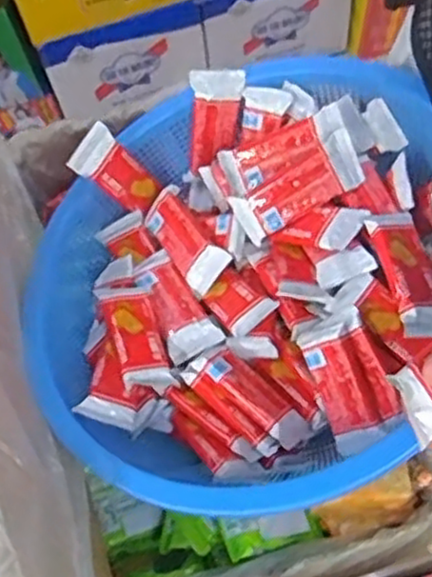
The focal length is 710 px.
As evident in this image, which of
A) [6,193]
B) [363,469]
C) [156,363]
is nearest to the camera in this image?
[363,469]

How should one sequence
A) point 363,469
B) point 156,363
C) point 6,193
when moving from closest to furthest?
point 363,469 < point 156,363 < point 6,193

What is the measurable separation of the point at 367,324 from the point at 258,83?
218 mm

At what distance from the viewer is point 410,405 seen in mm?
348

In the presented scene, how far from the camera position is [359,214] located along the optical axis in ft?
1.711

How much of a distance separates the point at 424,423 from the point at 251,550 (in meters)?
0.225

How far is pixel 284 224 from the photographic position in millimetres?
527

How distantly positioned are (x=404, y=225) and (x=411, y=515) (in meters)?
0.217

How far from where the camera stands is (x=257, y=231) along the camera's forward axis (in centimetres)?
53.1

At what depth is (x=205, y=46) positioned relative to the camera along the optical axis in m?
1.578

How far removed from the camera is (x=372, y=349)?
0.477 metres

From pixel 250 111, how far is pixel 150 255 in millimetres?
138

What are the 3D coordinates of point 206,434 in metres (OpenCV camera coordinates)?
(-0.007, 0.103, 0.495)

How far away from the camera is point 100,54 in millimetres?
1540

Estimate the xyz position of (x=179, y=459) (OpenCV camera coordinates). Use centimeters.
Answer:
(-2.8, 13.3, 54.3)

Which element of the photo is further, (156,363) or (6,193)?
(6,193)

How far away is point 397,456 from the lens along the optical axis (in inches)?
15.67

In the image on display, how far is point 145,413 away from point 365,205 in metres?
0.223

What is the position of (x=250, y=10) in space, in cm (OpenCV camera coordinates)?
(7.6, -55.4, 153.8)

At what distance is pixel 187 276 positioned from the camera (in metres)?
0.557

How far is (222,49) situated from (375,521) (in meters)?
1.255
